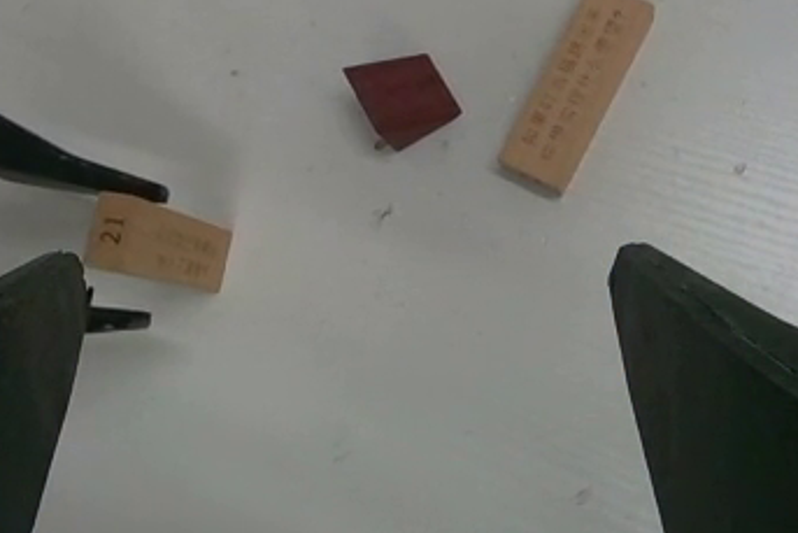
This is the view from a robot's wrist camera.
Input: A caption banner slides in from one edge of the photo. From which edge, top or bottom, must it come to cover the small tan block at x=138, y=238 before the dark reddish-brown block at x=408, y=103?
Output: bottom
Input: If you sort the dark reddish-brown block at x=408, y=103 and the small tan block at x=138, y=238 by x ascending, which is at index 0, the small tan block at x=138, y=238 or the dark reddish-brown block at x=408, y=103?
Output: the small tan block
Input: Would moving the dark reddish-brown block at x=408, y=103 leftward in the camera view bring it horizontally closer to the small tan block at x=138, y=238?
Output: yes
